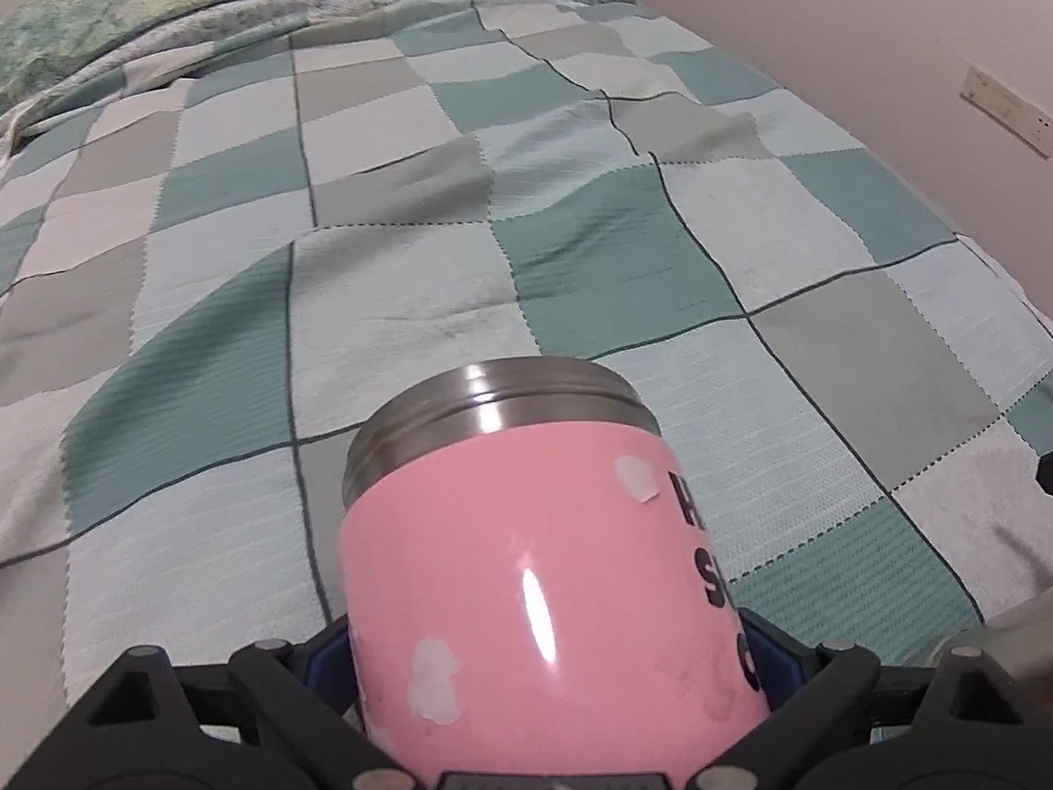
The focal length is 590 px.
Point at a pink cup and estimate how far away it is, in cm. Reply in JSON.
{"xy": [545, 597], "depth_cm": 8.9}
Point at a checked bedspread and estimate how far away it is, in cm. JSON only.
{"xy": [640, 259], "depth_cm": 25.6}
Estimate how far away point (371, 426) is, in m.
0.117
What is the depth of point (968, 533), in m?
0.190
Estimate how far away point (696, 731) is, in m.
0.082
